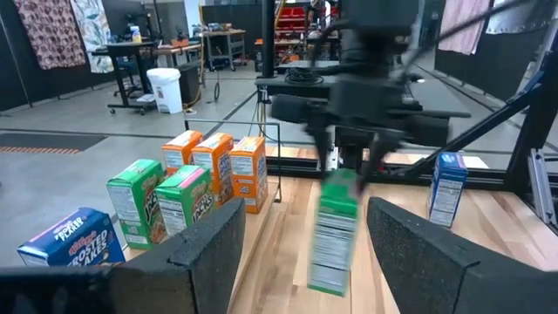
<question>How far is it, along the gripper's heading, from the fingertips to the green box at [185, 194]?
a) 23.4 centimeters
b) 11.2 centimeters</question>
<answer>a</answer>
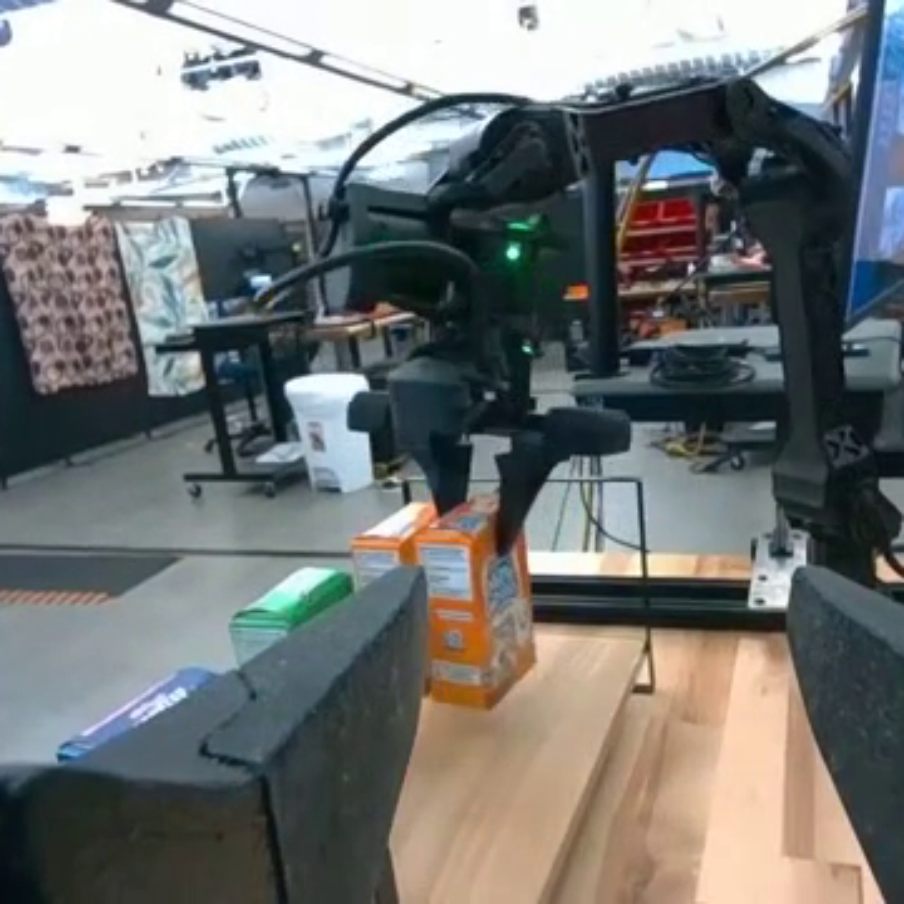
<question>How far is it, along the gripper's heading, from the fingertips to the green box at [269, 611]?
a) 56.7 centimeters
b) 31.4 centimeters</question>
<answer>b</answer>
